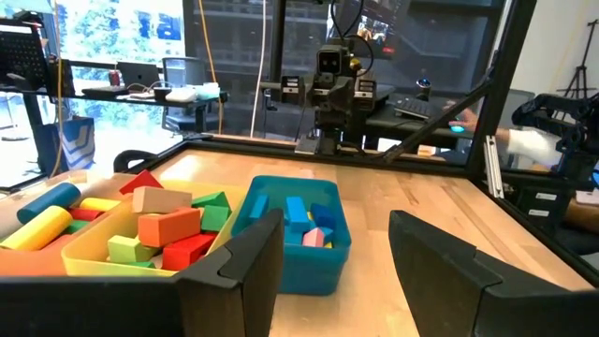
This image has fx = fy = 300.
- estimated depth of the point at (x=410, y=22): 2660 mm.
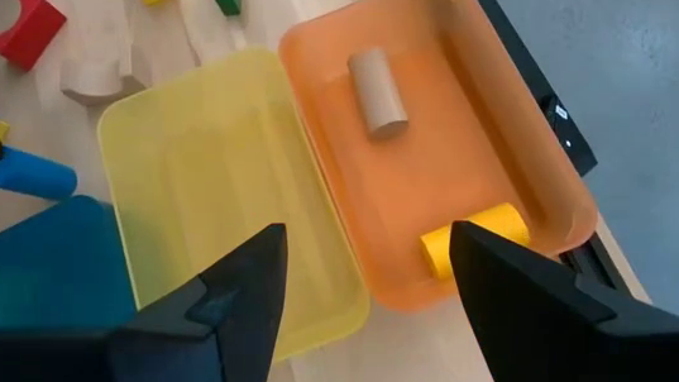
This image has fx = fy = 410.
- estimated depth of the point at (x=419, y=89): 310 mm.
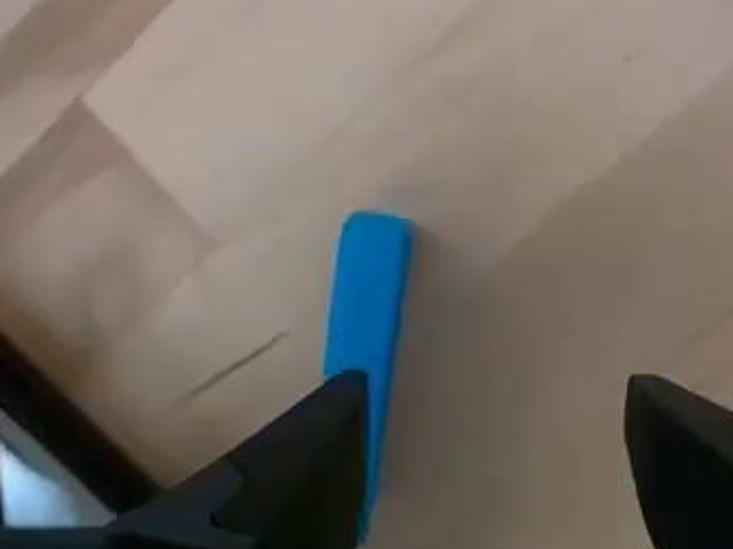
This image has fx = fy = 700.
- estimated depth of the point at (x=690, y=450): 80 mm.
